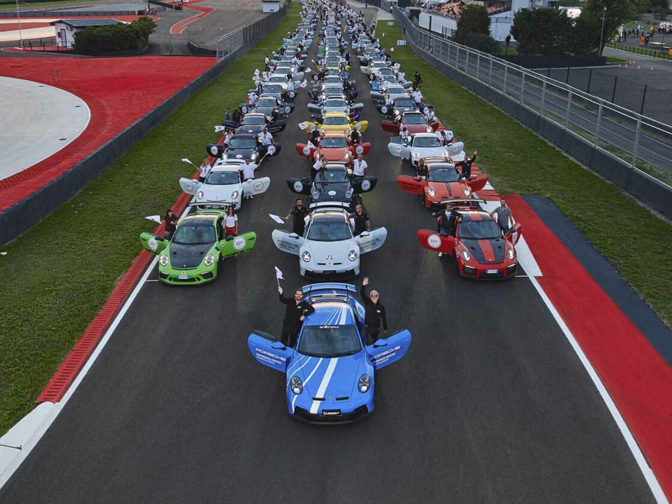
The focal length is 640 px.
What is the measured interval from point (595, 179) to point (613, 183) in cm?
83

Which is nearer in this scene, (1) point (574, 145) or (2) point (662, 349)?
(2) point (662, 349)

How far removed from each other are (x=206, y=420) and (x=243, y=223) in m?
10.9

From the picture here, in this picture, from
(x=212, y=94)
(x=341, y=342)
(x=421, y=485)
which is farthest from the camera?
(x=212, y=94)

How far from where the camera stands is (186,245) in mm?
16881

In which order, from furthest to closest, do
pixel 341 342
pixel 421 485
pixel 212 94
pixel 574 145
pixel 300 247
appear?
pixel 212 94, pixel 574 145, pixel 300 247, pixel 341 342, pixel 421 485

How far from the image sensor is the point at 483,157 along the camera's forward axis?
28.9 metres

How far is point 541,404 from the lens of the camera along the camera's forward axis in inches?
448

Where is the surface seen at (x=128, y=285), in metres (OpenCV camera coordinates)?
(-5.32, 0.86, 16.47)

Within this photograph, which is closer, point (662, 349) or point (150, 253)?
point (662, 349)

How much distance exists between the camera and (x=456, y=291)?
16.0 meters

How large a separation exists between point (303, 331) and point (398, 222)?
997cm

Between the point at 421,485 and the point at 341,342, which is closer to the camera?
the point at 421,485

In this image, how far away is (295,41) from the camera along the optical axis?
251 ft

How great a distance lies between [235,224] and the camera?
18.0 metres

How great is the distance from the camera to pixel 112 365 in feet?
41.9

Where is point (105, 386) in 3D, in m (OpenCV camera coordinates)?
(-4.34, 2.54, 12.09)

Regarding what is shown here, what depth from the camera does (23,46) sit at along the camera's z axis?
7052 cm

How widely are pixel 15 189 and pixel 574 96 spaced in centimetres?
3357

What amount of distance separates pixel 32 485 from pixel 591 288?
13.0 metres

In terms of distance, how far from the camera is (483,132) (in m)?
33.8

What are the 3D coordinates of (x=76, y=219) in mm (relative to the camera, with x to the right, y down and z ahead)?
(-8611, -1077, 21272)

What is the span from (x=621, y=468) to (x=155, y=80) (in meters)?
48.0
